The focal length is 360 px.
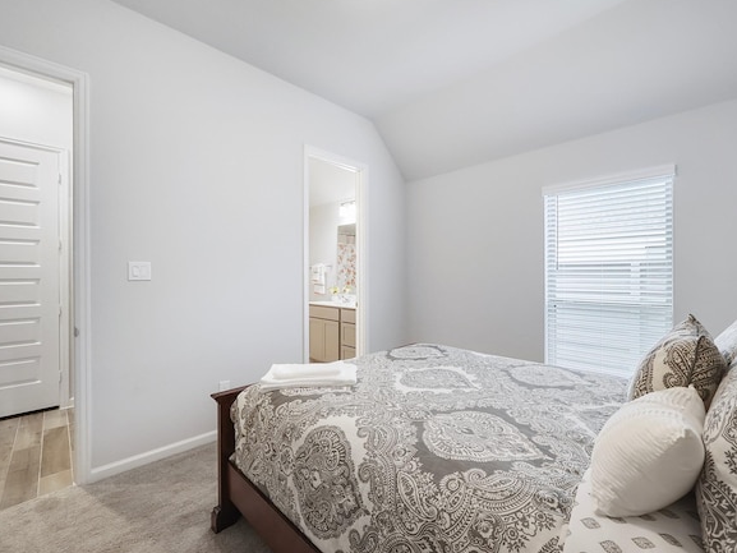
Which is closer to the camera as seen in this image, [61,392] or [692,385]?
[692,385]

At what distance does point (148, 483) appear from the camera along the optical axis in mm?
2056

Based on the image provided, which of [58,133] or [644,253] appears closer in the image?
[644,253]

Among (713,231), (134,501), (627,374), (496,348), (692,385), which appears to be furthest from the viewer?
(496,348)

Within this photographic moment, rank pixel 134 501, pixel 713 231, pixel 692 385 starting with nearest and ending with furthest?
pixel 692 385 < pixel 134 501 < pixel 713 231

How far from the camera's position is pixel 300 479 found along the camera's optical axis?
125cm

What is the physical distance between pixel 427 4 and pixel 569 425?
90.2 inches

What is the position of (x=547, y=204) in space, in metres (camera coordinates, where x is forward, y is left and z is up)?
(3.06, -1.57, 0.63)

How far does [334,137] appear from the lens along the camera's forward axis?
3.30 metres

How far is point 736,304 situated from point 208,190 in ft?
11.7

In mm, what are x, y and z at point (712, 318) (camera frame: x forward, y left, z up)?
(2314, -2275, -277)

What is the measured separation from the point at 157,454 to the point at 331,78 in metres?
2.98

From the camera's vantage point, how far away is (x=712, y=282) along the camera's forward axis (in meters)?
2.30

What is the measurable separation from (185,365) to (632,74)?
3570mm

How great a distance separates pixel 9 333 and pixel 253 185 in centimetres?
228

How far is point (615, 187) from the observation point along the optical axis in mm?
2711

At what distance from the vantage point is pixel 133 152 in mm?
2198

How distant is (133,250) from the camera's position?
2.21 metres

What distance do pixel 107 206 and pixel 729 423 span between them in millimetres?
2744

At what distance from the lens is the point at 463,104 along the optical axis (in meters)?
3.05

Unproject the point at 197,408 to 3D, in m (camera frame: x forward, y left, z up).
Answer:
(2.49, 1.17, -0.90)

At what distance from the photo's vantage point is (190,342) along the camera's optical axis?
8.06ft
